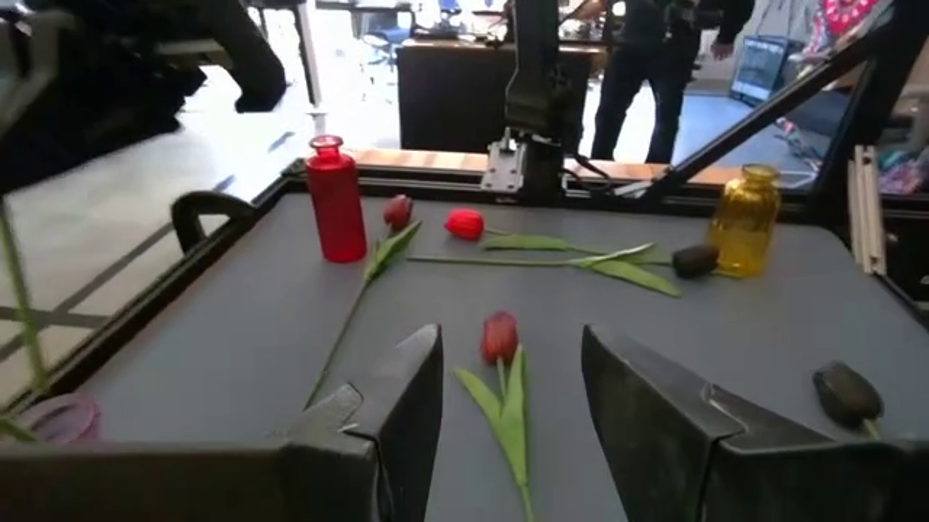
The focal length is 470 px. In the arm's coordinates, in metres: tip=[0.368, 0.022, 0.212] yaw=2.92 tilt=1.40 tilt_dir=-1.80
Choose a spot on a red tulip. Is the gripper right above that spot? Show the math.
Red tulip: pixel (500, 337)
Going straight down, the gripper lands: below the image
Error right in the image ≈ 0.018 m
Error up in the image ≈ 0.222 m
Image right, in the arm's axes = (cos(yaw), sin(yaw)) = (cos(2.92), sin(2.92)) = (-0.976, 0.220)
Image up, in the arm's axes = (-sin(yaw), cos(yaw)) = (-0.220, -0.976)
Move = error right × image right + error up × image up = 0.018 × (-0.976, 0.220) + 0.222 × (-0.220, -0.976) = (-0.066, -0.213) m
New position = tip + move = (0.368, 0.022) + (-0.066, -0.213) = (0.302, -0.191) m
Length of the move = √((-0.066)² + (-0.213)²) = 0.223 m
Lined up (within 0.02 m)? 0.223 ≥ 0.02, so no
